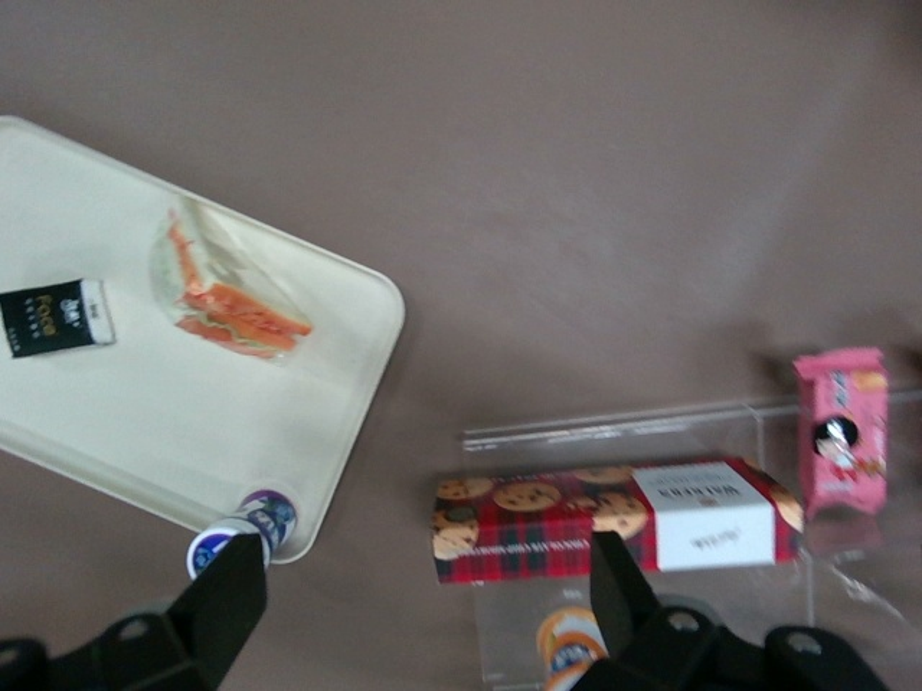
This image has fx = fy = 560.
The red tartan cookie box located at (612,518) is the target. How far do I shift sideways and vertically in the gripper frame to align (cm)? Move 10.2 cm to the right and 8.3 cm down.
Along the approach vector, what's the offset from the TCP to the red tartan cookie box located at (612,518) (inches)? Roughly 7.5 in ahead of the tips.
